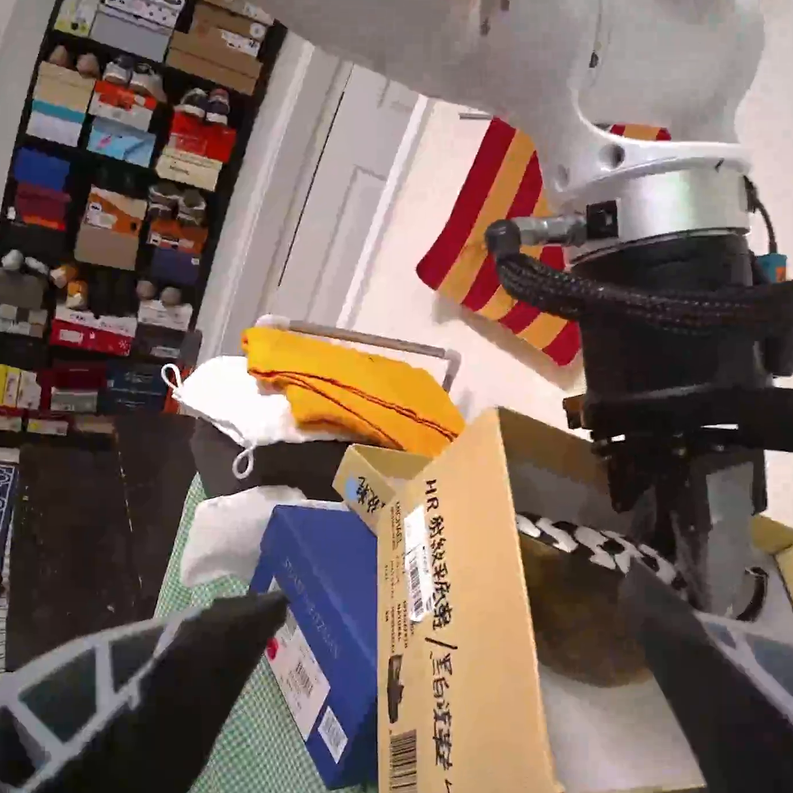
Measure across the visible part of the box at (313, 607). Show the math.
Actual size ≈ 16.6 cm
Edges: (313, 508), (314, 764)
Size in the image = √((314 - 313)² + (764 - 508)²) = 256 px
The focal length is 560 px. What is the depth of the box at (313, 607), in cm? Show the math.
Depth = focal length × actual size / size in the image = 560 × 16.6 / 256 = 36.3 cm
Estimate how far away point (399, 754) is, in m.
0.21
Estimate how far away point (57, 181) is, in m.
1.60
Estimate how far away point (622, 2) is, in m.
0.17
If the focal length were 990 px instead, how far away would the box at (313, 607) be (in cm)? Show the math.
Depth = focal length × actual size / size in the image = 990 × 16.6 / 256 = 64.2 cm
